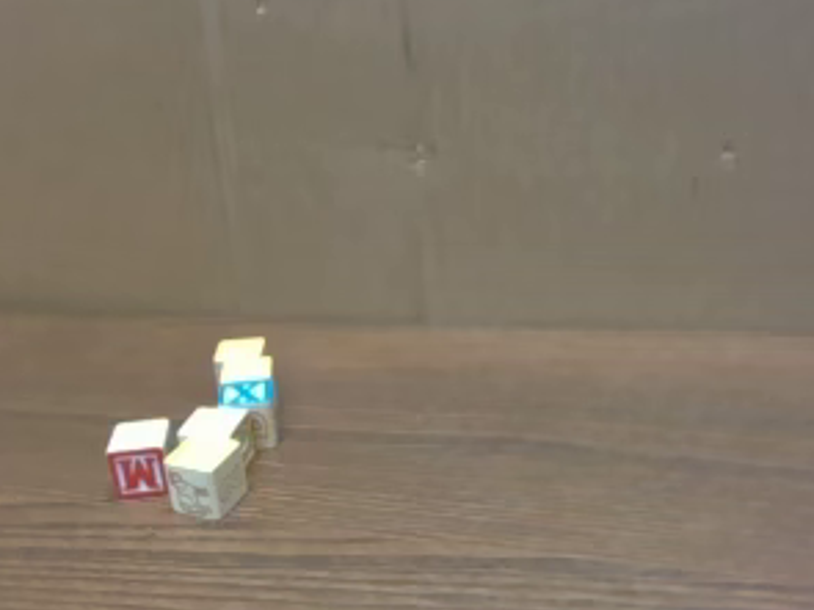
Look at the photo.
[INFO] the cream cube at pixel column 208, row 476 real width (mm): 38
